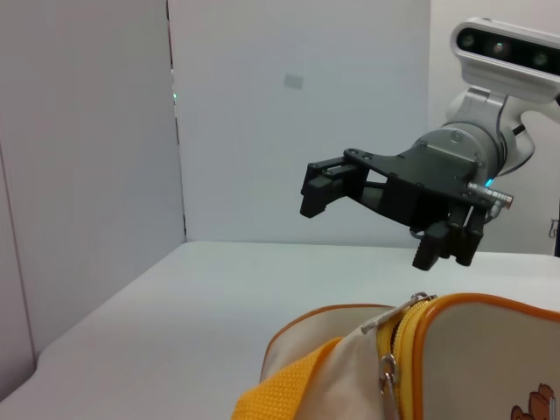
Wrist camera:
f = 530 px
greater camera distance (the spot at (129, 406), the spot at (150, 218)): The spot at (150, 218).
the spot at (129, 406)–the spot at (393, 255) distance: 475mm.
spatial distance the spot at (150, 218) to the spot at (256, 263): 172mm.
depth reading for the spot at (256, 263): 796mm.
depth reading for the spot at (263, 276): 743mm.
